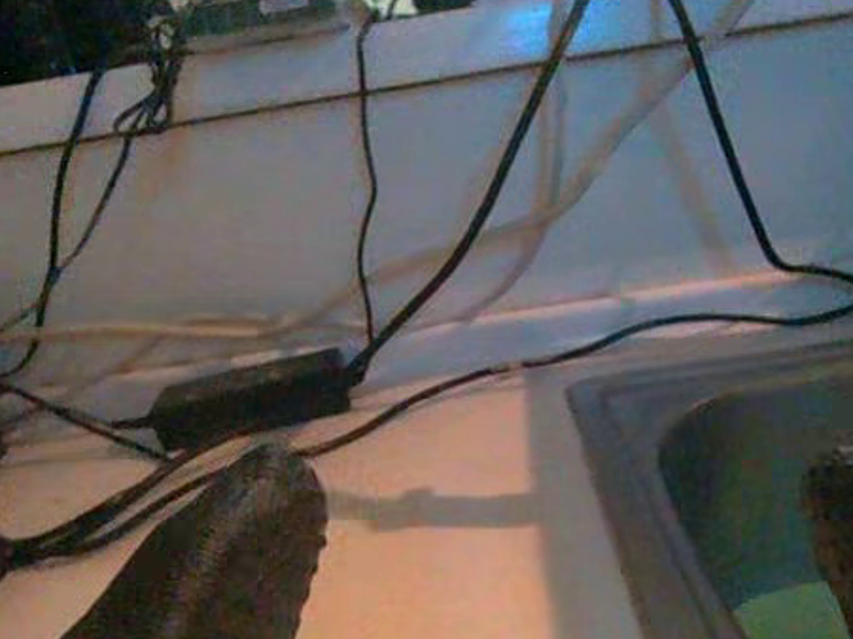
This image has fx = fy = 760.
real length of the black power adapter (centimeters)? 14.5
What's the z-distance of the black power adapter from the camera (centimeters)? 50.9
